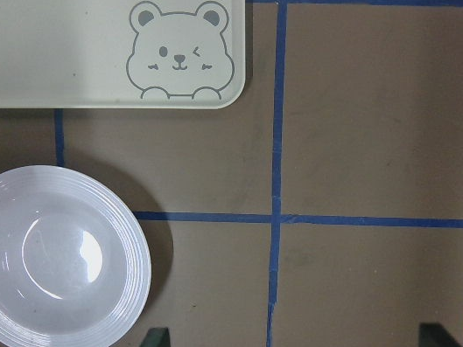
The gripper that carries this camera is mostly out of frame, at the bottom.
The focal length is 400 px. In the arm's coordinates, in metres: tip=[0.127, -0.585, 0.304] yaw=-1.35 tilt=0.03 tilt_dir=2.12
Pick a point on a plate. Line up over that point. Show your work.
Plate: pixel (66, 262)
Where the gripper would land: (279, 211)
Gap right in the image ≈ -0.252 m
Gap up in the image ≈ -0.058 m
Image right, in the arm's axes = (cos(yaw), sin(yaw)) = (cos(-1.35), sin(-1.35)) = (0.219, -0.976)
Image up, in the arm's axes = (-sin(yaw), cos(yaw)) = (0.976, 0.219)
Move = gap right × image right + gap up × image up = -0.252 × (0.219, -0.976) + (-0.058) × (0.976, 0.219) = (-0.112, 0.233) m
Target = tip + move = (0.127, -0.585) + (-0.112, 0.233) = (0.015, -0.352) m
Length of the move = √((-0.112)² + 0.233²) = 0.259 m
Lined up already (within 0.02 m)? 0.259 ≥ 0.02, so no
